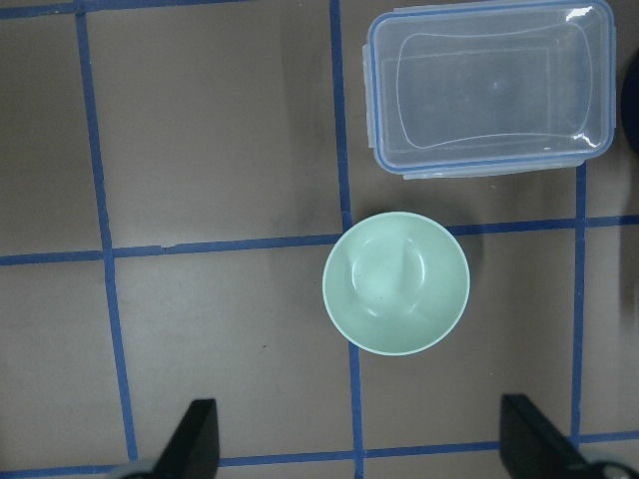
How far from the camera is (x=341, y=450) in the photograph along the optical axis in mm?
504

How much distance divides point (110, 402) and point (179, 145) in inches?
11.13

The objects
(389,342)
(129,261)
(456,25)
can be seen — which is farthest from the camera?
(129,261)

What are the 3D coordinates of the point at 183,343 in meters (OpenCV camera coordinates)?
(-0.144, 0.109, 0.485)

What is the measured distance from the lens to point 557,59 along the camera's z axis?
0.376m

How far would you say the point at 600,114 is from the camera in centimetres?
38.0

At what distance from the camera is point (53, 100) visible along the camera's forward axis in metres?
0.449

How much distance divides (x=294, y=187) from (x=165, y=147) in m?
0.132

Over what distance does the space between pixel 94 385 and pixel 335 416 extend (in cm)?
25.9

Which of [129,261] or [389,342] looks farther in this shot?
[129,261]

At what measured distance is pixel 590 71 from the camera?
1.233 feet

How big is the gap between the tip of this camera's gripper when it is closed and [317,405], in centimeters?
35.7

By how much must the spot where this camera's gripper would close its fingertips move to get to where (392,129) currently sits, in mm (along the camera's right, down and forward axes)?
(46, -148, 218)

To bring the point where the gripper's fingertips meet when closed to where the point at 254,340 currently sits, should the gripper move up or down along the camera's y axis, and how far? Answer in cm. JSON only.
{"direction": "down", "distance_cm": 4.8}

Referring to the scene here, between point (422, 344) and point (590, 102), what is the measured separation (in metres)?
0.251

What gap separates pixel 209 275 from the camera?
47.4cm

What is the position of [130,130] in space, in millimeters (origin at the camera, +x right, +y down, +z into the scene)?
(-187, -107, 454)

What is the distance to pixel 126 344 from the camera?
1.591 feet

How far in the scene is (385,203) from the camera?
0.465 metres

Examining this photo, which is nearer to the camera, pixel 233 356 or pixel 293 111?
pixel 293 111

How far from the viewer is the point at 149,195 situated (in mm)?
462

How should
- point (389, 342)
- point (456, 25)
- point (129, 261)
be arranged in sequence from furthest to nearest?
point (129, 261) → point (389, 342) → point (456, 25)

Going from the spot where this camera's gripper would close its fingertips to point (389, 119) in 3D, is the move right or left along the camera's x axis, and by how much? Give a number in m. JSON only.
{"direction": "right", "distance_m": 0.044}

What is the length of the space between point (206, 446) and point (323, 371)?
1.214 feet

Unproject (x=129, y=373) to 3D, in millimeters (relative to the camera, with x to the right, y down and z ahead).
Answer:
(-203, 142, 490)

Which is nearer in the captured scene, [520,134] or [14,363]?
[520,134]

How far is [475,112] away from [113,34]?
1.123ft
